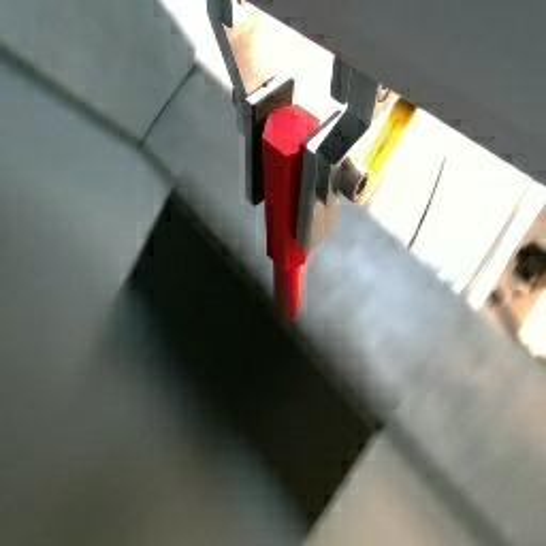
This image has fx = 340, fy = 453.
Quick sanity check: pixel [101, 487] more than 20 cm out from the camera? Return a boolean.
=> false
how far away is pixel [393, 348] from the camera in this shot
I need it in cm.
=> It's 36.7 cm away.
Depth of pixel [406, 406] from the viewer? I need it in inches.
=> 13.3 in or so.
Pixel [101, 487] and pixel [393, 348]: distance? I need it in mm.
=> Around 336 mm, point to point.
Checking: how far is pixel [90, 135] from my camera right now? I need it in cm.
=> About 33.7 cm.
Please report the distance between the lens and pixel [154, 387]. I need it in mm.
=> I'd estimate 130 mm.
